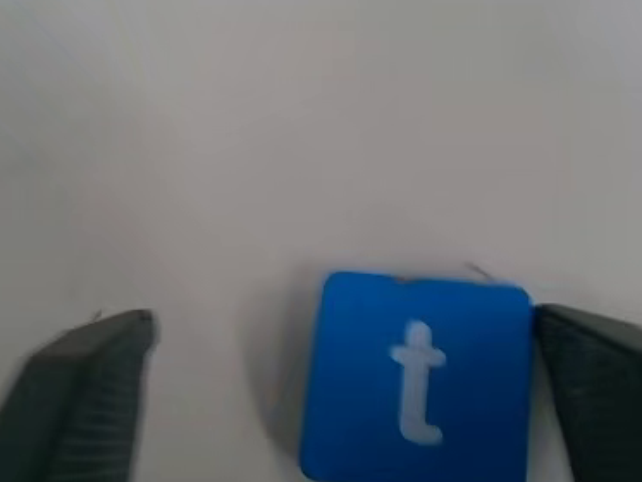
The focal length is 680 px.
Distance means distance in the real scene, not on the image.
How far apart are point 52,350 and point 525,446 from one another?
0.231 feet

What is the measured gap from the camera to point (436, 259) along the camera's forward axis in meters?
0.132

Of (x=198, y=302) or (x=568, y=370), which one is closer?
(x=568, y=370)

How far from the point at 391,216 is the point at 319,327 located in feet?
0.111

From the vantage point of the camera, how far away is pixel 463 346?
0.109m

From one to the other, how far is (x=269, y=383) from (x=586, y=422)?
0.199 feet

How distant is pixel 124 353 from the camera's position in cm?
8.8

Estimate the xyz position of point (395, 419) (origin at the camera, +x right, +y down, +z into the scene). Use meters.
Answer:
(0.012, 0.028, 0.107)

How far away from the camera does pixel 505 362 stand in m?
0.108

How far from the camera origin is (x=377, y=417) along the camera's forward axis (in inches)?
4.21

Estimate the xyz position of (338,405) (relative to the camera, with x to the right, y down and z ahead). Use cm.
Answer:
(0.3, 2.7, 10.8)

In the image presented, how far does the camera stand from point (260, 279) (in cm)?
13.6

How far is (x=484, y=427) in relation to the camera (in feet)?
0.344

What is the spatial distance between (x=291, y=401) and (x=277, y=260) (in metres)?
0.028

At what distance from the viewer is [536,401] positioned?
4.81 inches

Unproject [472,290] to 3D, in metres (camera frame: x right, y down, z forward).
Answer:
(0.025, 0.008, 0.112)

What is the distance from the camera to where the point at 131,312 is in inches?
4.01

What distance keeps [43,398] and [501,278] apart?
87mm
